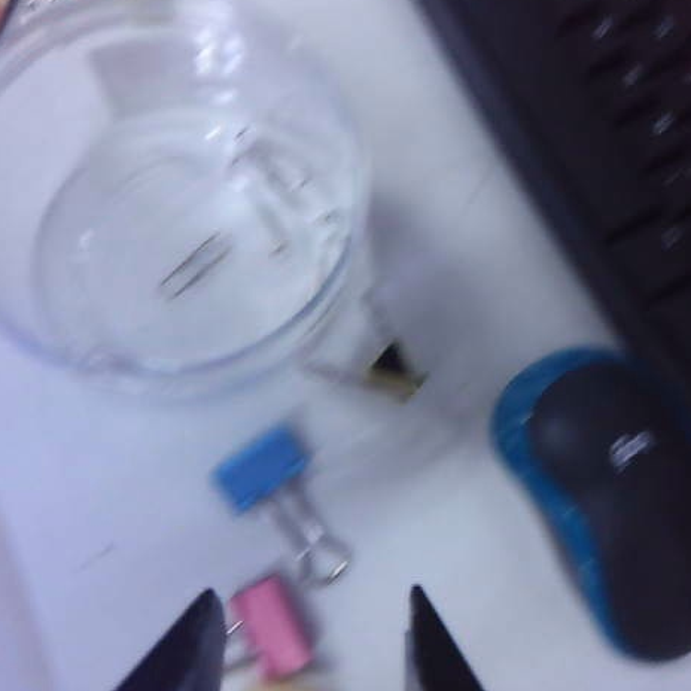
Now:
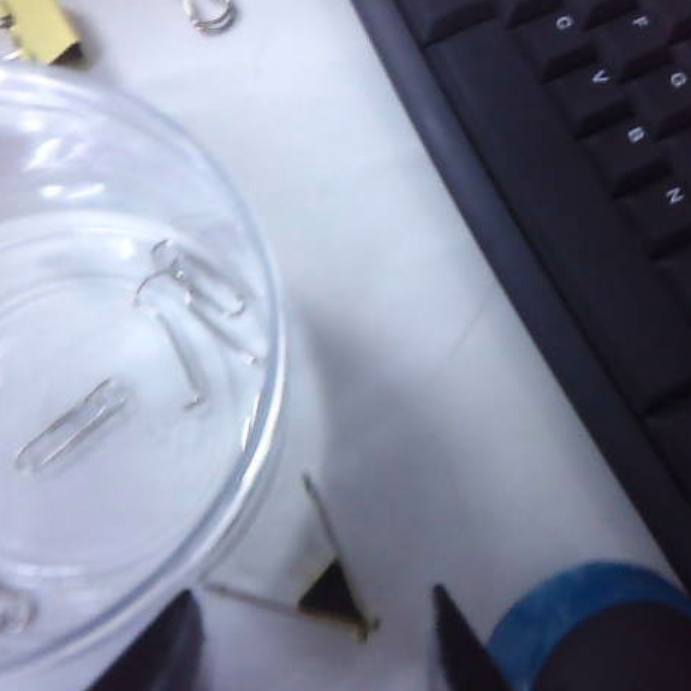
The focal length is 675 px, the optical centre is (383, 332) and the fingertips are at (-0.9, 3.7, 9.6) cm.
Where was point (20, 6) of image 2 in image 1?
out of view
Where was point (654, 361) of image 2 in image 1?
[613, 203]
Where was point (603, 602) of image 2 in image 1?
[572, 366]
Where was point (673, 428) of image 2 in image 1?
[625, 249]
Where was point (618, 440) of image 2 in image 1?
[589, 262]
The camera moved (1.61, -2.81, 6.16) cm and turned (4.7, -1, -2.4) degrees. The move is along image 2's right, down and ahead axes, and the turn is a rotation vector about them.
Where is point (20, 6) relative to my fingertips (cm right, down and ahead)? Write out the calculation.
Match in image 1: out of view, so can't triangulate
Depth by eye ≈ 18.6 cm
Right of the camera = (x - centre x) × depth / focal length = (20 - 383) × 18.6 / 675 = -10.0 cm
Down from the camera = (y - centre y) × depth / focal length = (6 - 332) × 18.6 / 675 = -9.0 cm
From the fingertips = (right, down, depth) - fingertips = (-10.0, -9.0, 18.6) - (-0.9, 3.7, 9.6) = (-9.1, -12.7, 9.0) cm
Would closing now pinch that exact spot? no
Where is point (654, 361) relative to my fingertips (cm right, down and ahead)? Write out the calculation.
Match in image 1: (613, 203)
Lens distortion: small
Without the rotation = (613, 203) rotated by (-4.7, 1, 2.4) degrees = (628, 269)
Shift in y = 269 - 361 = -92 px
Pixels from centre = 269 - 332 = -63 px
Depth = (focal length × move down - pixels from centre × move ahead) / shift = (675 × (-2.81) - (-63) × 6.16) / (-92) = (-1896.75 - (-388.08)) / (-92) = -1508.67 / (-92) = 16.4 cm
Right of the camera = (x - centre x) × depth / focal length = (654 - 383) × 16.4 / 675 = 6.6 cm
Down from the camera = (y - centre y) × depth / focal length = (361 - 332) × 16.4 / 675 = 0.7 cm
From the fingertips = (right, down, depth) - fingertips = (6.6, 0.7, 16.4) - (-0.9, 3.7, 9.6) = (7.5, -3.0, 6.8) cm
Would closing now pinch that exact spot? no
